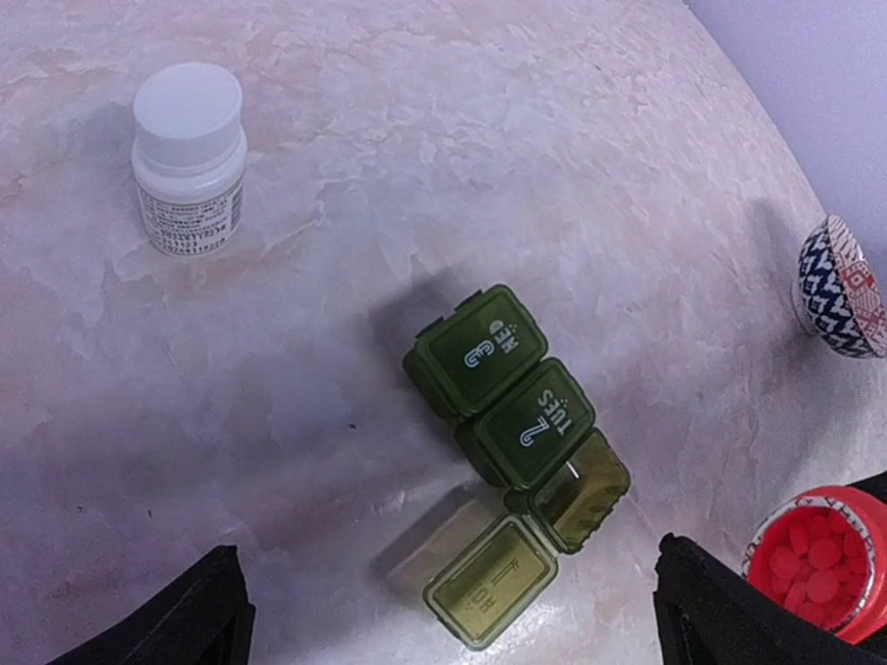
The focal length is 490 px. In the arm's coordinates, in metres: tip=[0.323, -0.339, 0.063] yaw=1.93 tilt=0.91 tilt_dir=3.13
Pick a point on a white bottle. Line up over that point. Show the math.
White bottle: pixel (189, 148)
Where the gripper would land: (377, 557)
Offset right in the picture ≈ -0.067 m
Offset up in the picture ≈ 0.091 m
Picture right, in the arm's axes = (cos(yaw), sin(yaw)) = (cos(1.93), sin(1.93)) = (-0.352, 0.936)
Picture up, in the arm's axes = (-sin(yaw), cos(yaw)) = (-0.936, -0.352)
Move = offset right * picture right + offset up * picture up = -0.067 * (-0.352, 0.936) + 0.091 * (-0.936, -0.352) = (-0.062, -0.095) m
Target = tip + move = (0.323, -0.339) + (-0.062, -0.095) = (0.261, -0.434) m
Length of the move = sqrt((-0.062)^2 + (-0.095)^2) = 0.113 m
Lined up before the move (within 0.02 m)? 0.113 >= 0.02, so no
